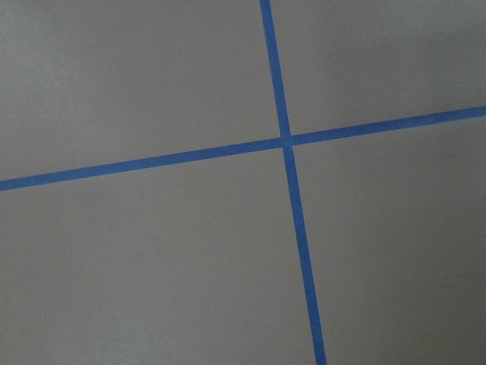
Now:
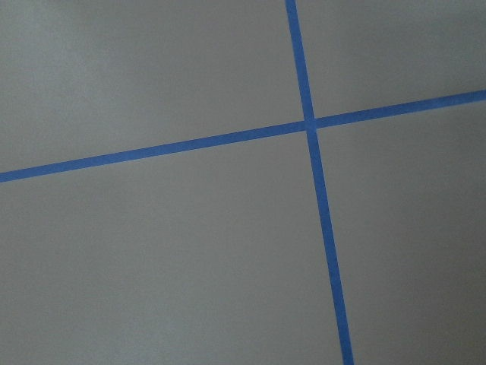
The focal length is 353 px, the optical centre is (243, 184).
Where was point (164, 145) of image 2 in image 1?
[138, 160]
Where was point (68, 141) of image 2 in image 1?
[37, 154]
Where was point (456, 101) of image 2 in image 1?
[430, 121]
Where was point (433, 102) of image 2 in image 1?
[407, 121]
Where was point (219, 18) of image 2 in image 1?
[195, 30]
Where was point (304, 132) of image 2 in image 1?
[281, 149]
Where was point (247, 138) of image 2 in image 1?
[223, 154]
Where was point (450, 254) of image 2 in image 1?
[421, 271]
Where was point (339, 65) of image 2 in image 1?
[316, 82]
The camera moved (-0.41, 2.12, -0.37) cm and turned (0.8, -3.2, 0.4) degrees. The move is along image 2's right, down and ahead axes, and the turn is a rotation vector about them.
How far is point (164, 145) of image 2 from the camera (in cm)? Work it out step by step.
In image 1: (138, 160)
Lens distortion: small
Corrected for the turn = (138, 160) rotated by (-0.8, 3.2, -0.4) degrees = (159, 166)
Parallax in y = 166 - 145 = 21 px
Pixels from centre = 166 - 184 = -18 px
Depth = (focal length · move down - pixels from centre · move ahead) / parallax = (353 · 2.12 - (-18) · (-0.37)) / 21 = (748.36 - 6.66) / 21 = 741.7 / 21 = 35.3 cm
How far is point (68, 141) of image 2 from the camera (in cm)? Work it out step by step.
In image 1: (37, 154)
Lens distortion: small
Corrected for the turn = (37, 154) rotated by (-0.8, 3.2, -0.4) degrees = (63, 161)
Parallax in y = 161 - 141 = 20 px
Pixels from centre = 161 - 184 = -23 px
Depth = (focal length · move down - pixels from centre · move ahead) / parallax = (353 · 2.12 - (-23) · (-0.37)) / 20 = (748.36 - 8.51) / 20 = 739.85 / 20 = 37.0 cm
